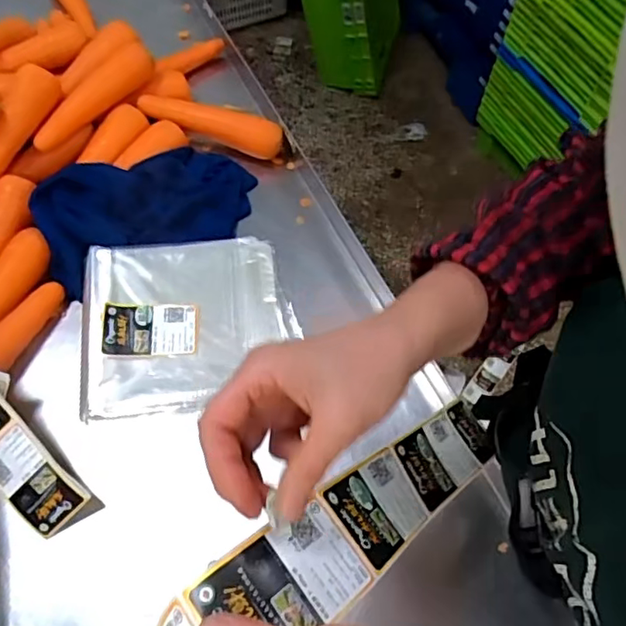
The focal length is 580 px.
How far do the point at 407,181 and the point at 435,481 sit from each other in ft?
5.77

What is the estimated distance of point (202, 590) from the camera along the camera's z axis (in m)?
0.30

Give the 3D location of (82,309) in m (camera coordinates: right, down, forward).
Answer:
(-0.261, -0.004, 0.652)

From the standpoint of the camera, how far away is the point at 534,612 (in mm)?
512

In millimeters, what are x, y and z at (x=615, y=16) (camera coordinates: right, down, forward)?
(798, -782, 1523)

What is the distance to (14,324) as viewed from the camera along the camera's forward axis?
630mm

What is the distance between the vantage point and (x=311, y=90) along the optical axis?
2.56 m

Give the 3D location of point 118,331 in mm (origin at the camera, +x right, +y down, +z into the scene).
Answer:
(-209, 20, 620)

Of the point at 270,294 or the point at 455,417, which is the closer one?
the point at 455,417

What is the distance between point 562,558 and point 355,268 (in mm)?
389

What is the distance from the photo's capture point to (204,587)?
29.7cm

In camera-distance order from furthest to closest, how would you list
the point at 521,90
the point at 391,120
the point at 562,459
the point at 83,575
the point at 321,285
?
1. the point at 391,120
2. the point at 521,90
3. the point at 321,285
4. the point at 83,575
5. the point at 562,459

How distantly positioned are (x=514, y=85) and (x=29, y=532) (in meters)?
1.88

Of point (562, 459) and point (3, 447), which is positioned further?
point (3, 447)

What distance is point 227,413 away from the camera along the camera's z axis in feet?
0.96

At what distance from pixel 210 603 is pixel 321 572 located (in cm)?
6.5

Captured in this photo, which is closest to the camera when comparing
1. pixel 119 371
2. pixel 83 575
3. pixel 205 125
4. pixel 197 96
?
pixel 83 575

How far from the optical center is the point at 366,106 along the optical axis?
2463 millimetres

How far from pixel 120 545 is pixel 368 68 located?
92.94 inches

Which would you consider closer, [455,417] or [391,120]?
[455,417]

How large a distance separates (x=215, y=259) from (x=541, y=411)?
1.378 ft

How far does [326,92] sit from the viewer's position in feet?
8.41

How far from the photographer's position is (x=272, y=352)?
1.007 ft
